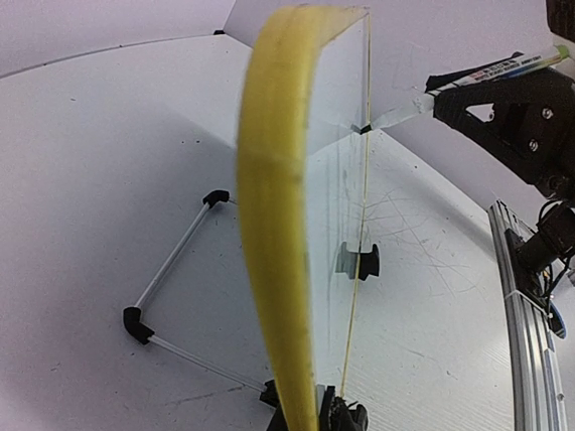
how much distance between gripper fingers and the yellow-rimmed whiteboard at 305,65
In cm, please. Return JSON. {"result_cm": 9.2}
